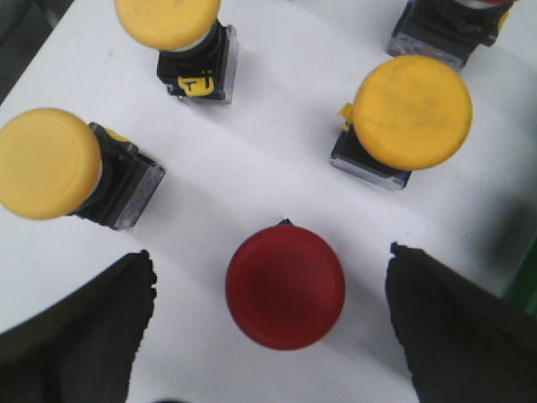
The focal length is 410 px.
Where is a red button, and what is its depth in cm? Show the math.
Location: (286, 280)
Edges: (285, 225), (285, 349)
Apparent size = 349 − 225 = 124 px
Real size ≈ 3.8 cm
Distance from the camera = focal length × real size / apparent size = 410 × 3.8 / 124 = 12.6 cm
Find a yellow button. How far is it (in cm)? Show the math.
Location: (49, 149)
Edges: (50, 108), (50, 217)
Apparent size = 217 − 108 = 109 px
Real size ≈ 3.7 cm
Distance from the camera = focal length × real size / apparent size = 410 × 3.7 / 109 = 13.9 cm
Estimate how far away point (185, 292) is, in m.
0.206
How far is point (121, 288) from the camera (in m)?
0.092
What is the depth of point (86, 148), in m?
0.139
